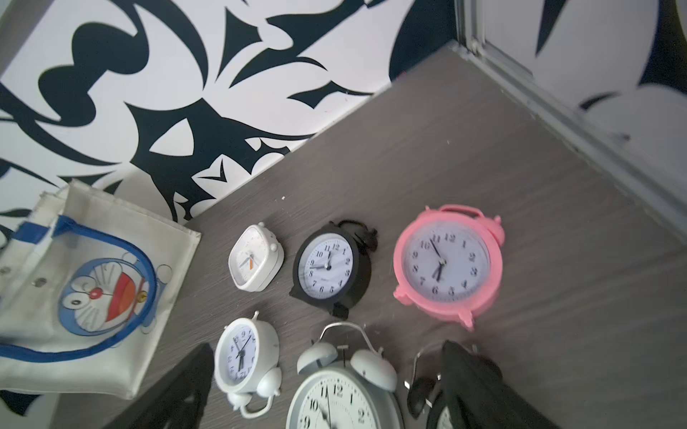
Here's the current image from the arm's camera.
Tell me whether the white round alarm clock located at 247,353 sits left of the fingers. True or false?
true

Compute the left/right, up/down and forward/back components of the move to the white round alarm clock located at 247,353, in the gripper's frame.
left: 0.126 m, down: 0.228 m, forward: 0.160 m

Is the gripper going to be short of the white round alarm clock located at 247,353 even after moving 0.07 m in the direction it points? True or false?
true

